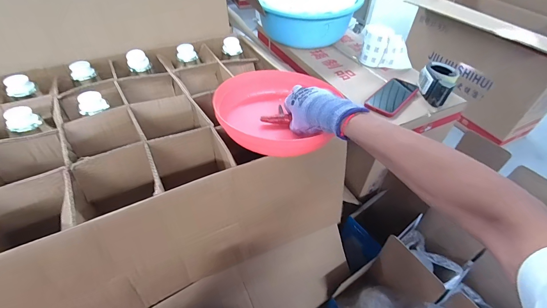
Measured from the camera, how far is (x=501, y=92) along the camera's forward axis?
4.284 ft

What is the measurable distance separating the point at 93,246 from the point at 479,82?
1675mm

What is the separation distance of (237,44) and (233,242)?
49.6 cm

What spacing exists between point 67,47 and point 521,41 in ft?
5.019

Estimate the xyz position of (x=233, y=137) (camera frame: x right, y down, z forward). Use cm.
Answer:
(-6.5, -2.6, 45.5)

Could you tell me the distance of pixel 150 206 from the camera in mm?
391

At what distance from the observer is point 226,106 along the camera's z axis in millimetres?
523

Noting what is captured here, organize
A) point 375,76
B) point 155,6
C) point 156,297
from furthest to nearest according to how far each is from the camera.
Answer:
point 375,76
point 155,6
point 156,297

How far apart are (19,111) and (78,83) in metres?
0.139

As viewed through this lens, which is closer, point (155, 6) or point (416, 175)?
point (416, 175)

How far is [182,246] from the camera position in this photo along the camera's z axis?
0.458 metres

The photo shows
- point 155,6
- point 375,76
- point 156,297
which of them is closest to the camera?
point 156,297

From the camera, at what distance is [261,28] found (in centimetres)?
111.2

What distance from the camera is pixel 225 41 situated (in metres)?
0.726

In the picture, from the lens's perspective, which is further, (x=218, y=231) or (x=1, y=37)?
(x=1, y=37)

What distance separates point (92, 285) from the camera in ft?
1.348

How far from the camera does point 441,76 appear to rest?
73.9 centimetres

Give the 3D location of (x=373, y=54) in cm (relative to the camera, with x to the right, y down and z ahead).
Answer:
(30.1, -30.1, 85.2)

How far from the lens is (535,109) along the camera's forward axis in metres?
1.239

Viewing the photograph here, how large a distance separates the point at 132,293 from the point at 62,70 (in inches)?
20.55

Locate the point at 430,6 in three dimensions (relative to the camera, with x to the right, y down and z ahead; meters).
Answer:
(0.788, -0.739, 1.418)

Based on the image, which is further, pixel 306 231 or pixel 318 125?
pixel 306 231

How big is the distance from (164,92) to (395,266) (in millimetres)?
674
